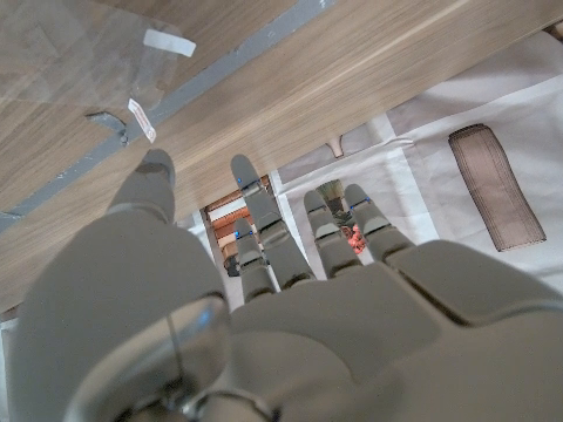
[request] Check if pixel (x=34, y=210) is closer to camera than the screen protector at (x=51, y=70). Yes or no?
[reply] no
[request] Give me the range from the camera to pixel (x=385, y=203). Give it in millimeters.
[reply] about 415 mm
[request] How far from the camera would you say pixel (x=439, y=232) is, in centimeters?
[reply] about 39.4 cm
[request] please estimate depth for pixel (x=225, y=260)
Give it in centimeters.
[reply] about 48.4 cm
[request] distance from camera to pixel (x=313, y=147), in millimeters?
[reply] about 429 mm
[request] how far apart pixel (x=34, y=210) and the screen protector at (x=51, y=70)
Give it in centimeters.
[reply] about 18.5 cm
